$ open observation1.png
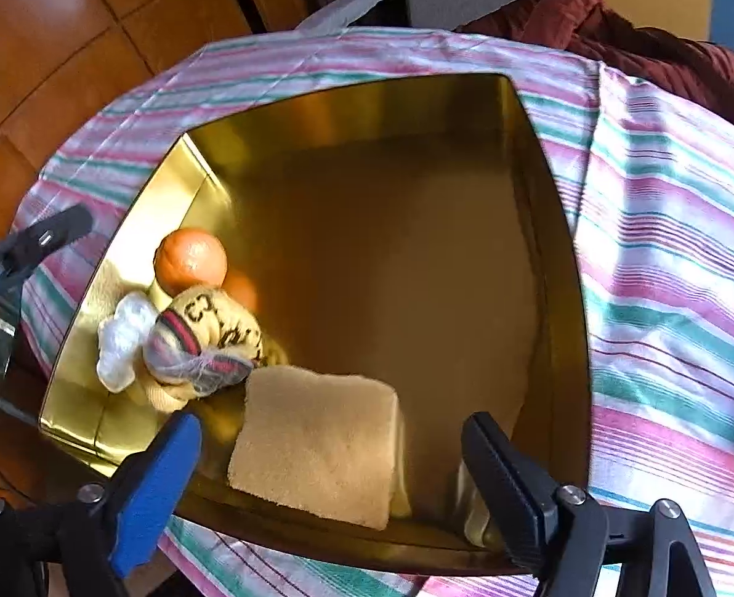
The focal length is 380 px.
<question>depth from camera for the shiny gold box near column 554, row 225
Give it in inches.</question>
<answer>6.4 inches.</answer>
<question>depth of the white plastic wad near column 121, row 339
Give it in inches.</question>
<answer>7.7 inches.</answer>
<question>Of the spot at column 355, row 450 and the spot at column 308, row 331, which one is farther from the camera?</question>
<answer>The spot at column 308, row 331.</answer>
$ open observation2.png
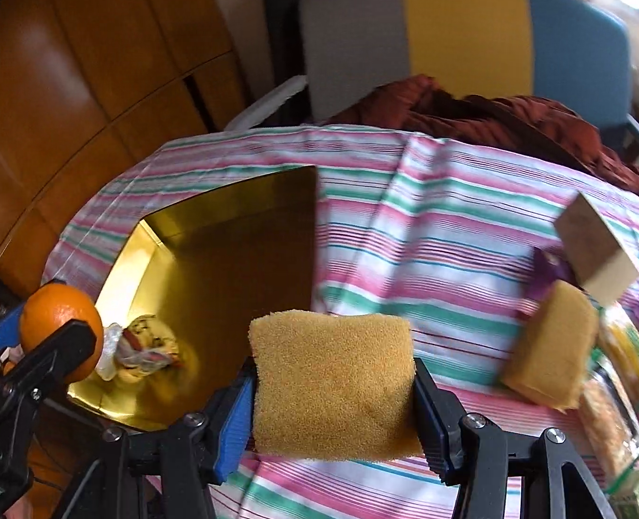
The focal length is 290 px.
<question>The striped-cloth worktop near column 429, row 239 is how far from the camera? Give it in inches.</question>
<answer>10.7 inches.</answer>
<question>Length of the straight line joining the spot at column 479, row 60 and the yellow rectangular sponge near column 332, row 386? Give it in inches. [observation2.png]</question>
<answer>37.2 inches.</answer>
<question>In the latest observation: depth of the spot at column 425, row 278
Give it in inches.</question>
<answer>9.7 inches.</answer>
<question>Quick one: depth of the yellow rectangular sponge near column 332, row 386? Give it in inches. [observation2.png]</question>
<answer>3.6 inches.</answer>
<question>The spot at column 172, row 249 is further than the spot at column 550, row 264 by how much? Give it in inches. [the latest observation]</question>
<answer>7.2 inches.</answer>
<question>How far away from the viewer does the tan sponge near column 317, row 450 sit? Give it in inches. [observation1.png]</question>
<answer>5.0 inches.</answer>
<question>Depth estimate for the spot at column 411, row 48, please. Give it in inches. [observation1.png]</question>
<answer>14.5 inches.</answer>
